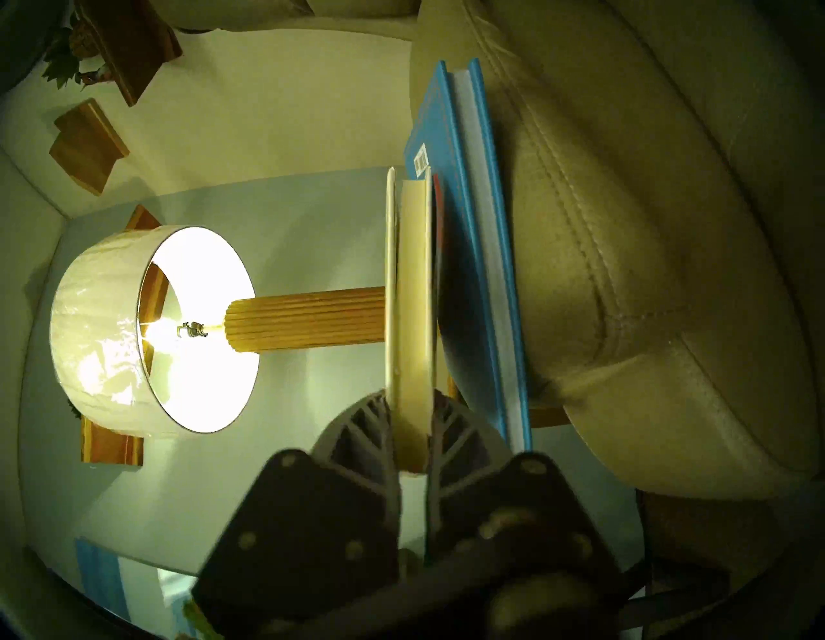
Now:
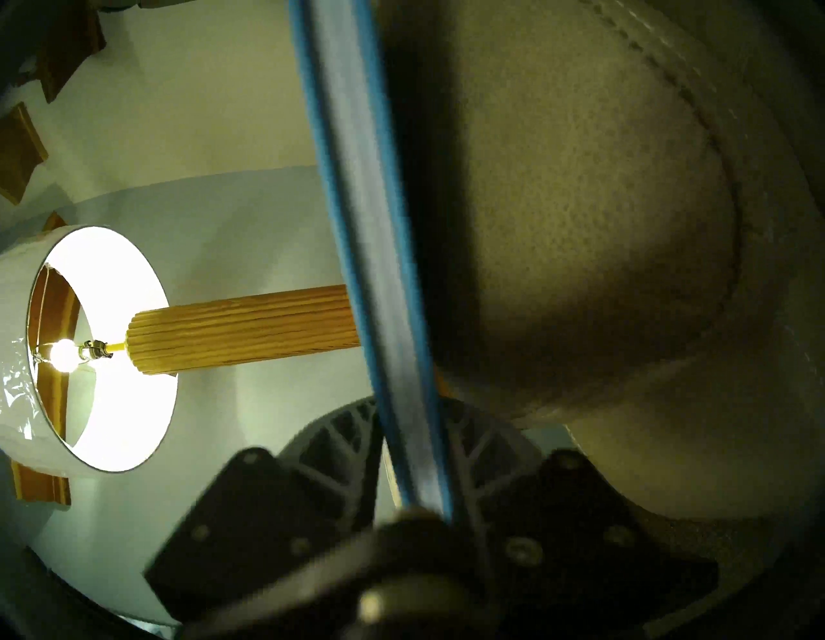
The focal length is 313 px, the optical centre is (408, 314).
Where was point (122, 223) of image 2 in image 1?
[204, 218]
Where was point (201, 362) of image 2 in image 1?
[286, 344]
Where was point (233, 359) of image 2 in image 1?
[314, 343]
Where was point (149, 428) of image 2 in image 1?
[232, 398]
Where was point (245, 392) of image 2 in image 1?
[314, 372]
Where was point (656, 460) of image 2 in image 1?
[618, 430]
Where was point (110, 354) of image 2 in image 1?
[205, 334]
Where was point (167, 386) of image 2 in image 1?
[250, 363]
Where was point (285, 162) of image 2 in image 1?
[352, 165]
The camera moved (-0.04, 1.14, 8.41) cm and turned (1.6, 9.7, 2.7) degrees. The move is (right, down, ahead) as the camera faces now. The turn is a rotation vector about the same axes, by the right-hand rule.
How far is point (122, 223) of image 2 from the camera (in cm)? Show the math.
In image 1: (204, 218)
Lens distortion: too large to triangulate
Depth by eye ~ 100.1 cm
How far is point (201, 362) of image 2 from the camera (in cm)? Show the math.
In image 1: (286, 344)
Lens distortion: too large to triangulate
Depth by eye ~ 50.2 cm
